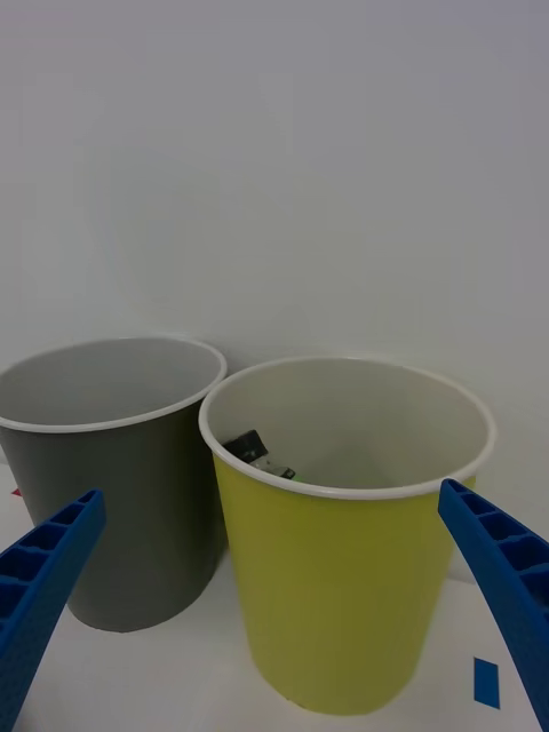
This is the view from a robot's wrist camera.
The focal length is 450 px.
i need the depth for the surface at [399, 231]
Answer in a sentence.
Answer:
The distance between the lens and the surface at [399, 231] is 36.0 cm.
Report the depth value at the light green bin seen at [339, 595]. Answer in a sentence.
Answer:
From where the picture was taken, the light green bin seen at [339, 595] is about 28.1 cm away.
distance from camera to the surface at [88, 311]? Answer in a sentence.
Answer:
In this image, the depth of the surface at [88, 311] is roughly 50.9 cm.
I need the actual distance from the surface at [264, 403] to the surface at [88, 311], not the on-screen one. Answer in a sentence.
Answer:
The distance of the surface at [264, 403] from the surface at [88, 311] is about 24.7 cm.
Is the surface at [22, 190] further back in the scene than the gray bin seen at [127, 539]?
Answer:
Yes.
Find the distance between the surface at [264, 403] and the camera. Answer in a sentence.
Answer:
From the viewpoint of this photo, the surface at [264, 403] is 40.4 cm away.
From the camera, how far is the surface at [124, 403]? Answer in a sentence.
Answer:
The distance between the lens and the surface at [124, 403] is 48.5 cm.
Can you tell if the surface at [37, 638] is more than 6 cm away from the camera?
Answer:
Yes.
